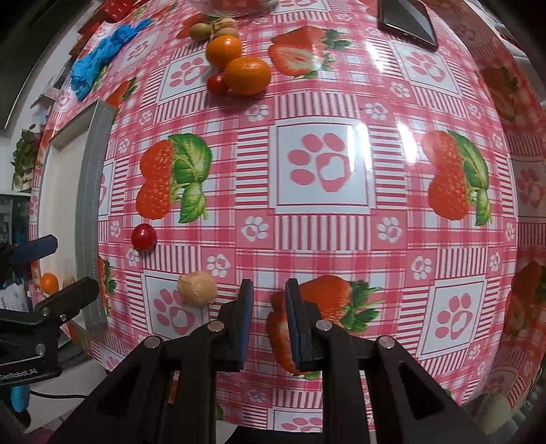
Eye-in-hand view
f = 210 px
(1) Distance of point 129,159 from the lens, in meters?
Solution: 0.183 m
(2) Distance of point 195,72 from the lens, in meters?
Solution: 0.166 m
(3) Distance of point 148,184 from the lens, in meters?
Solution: 0.175 m
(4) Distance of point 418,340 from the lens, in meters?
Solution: 0.125 m
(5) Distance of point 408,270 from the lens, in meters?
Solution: 0.129 m
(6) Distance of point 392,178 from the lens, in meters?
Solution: 0.131 m
